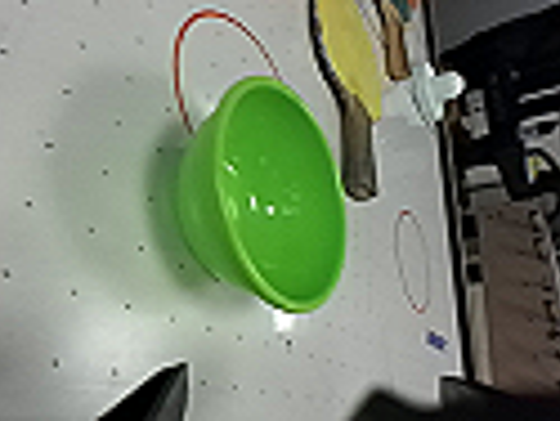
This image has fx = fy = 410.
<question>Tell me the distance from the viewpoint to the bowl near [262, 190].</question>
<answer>0.243 metres.</answer>
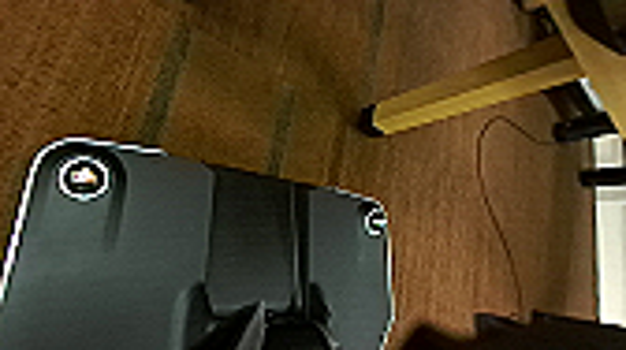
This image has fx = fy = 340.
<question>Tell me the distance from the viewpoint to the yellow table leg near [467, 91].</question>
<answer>0.853 metres.</answer>
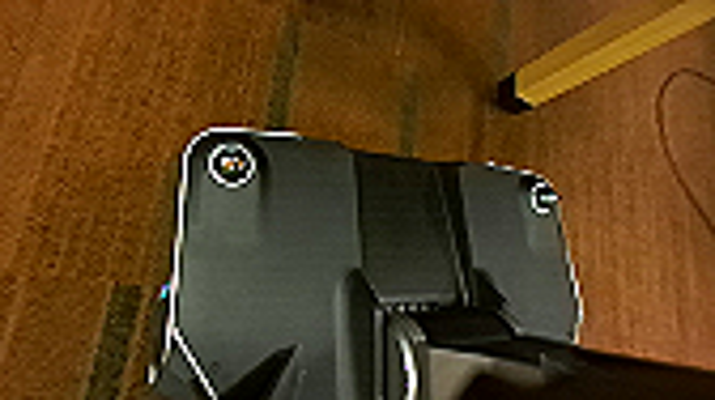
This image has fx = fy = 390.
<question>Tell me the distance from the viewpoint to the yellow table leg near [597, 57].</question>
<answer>0.873 metres.</answer>
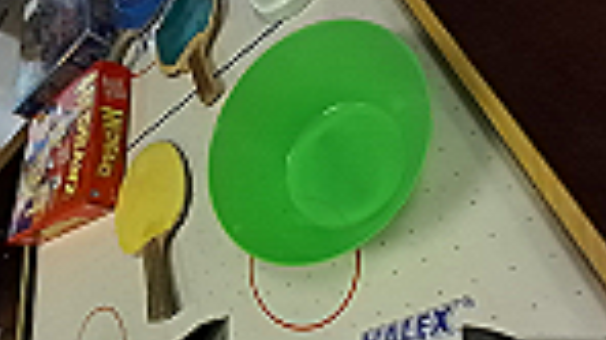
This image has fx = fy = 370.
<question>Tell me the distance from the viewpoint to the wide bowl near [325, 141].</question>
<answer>0.370 metres.</answer>
